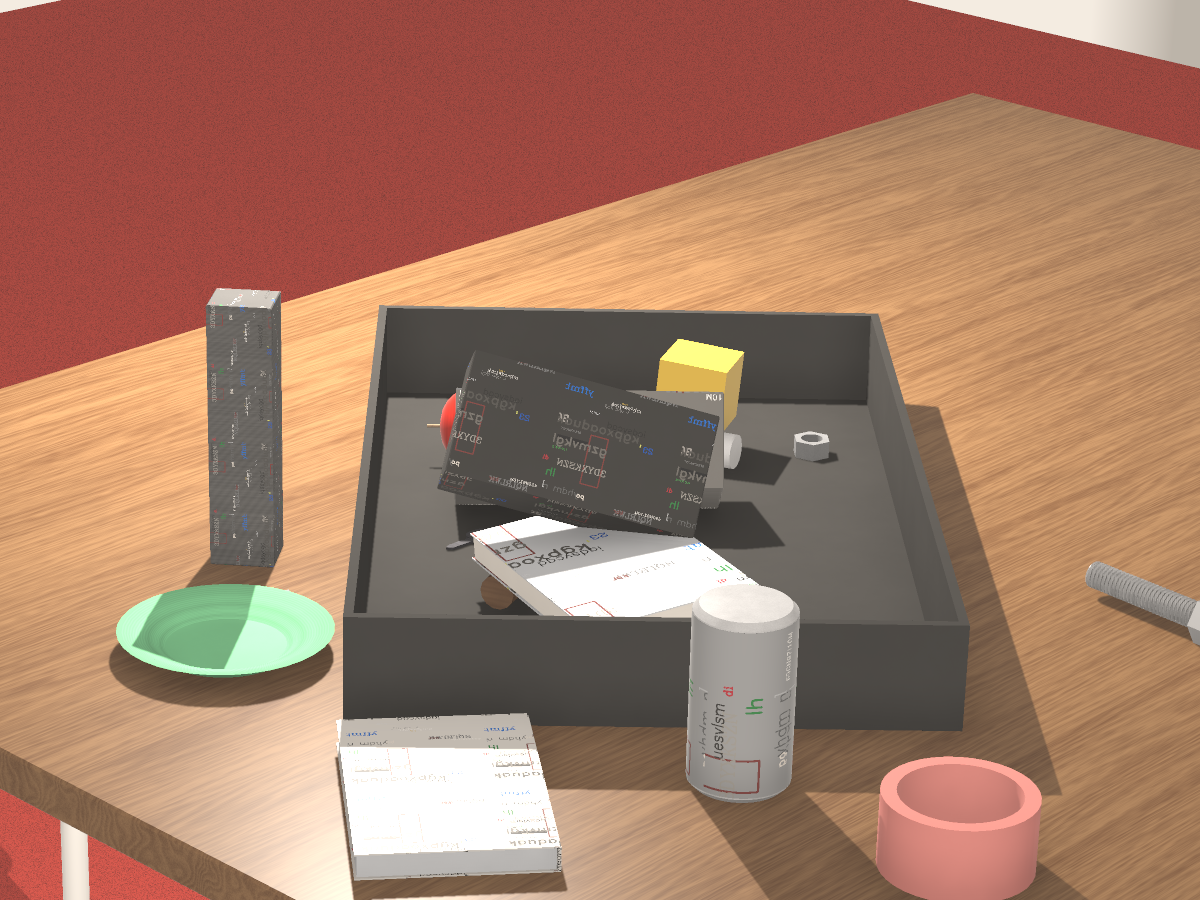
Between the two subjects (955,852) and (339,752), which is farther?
(339,752)

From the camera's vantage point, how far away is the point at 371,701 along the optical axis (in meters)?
2.180

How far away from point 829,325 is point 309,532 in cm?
49.4

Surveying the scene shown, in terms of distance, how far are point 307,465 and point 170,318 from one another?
3.065 m

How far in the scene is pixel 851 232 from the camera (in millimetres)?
3165

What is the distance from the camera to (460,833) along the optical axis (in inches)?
79.32

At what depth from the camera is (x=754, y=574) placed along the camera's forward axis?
7.925 ft

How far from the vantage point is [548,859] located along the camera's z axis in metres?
2.007

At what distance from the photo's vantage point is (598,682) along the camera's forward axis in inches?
85.77

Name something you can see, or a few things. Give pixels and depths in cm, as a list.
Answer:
- book (445, 797): 205.7 cm
- nut (811, 446): 261.6 cm

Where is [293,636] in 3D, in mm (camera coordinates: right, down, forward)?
(-207, 126, 2290)

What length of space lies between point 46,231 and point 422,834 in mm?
4149

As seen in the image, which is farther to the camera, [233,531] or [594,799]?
[233,531]

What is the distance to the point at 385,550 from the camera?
2.439 m

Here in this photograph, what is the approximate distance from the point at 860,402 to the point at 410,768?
76.5 cm

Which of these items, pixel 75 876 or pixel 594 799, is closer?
pixel 594 799

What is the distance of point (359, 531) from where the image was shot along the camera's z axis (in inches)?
90.03

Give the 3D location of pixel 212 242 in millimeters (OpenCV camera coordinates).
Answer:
(-683, -366, 5987)
